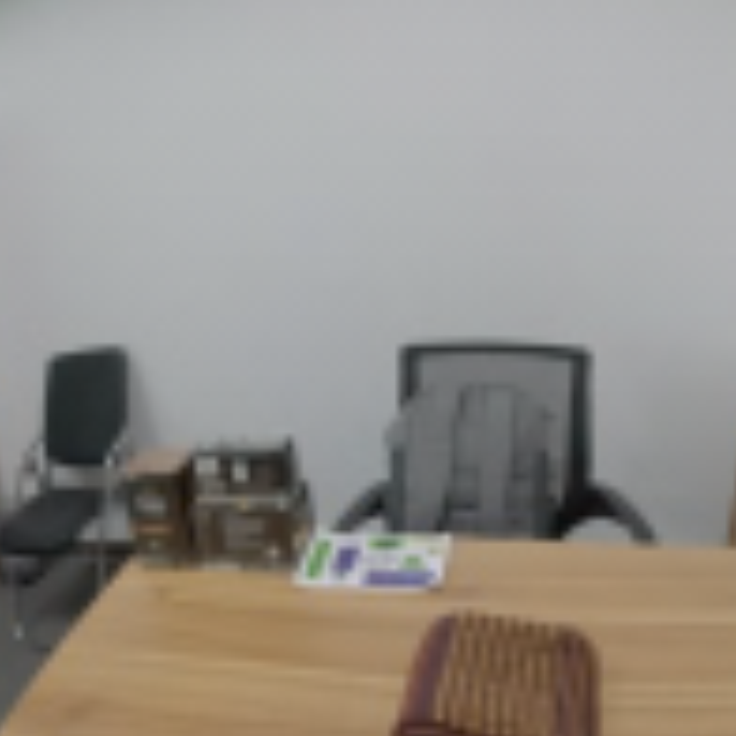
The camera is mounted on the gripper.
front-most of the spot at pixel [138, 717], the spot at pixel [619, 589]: The spot at pixel [138, 717].
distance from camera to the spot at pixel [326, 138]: 1867mm.
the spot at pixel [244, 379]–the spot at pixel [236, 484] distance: 1280mm.
